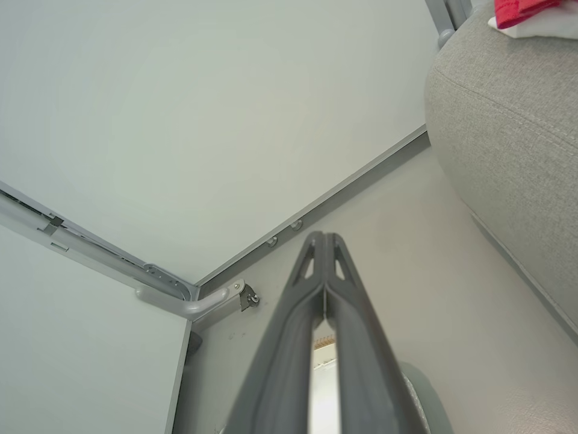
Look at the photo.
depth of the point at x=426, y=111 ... 39.2 centimetres.
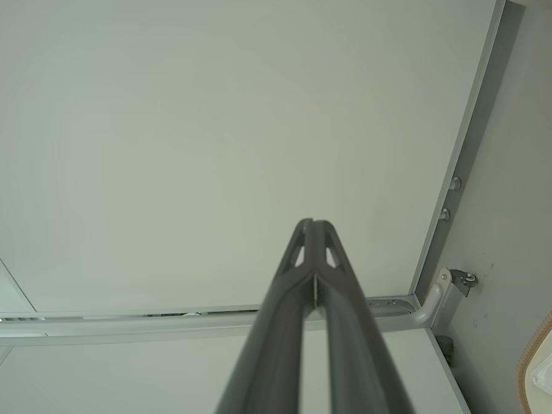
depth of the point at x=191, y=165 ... 69.3 centimetres.
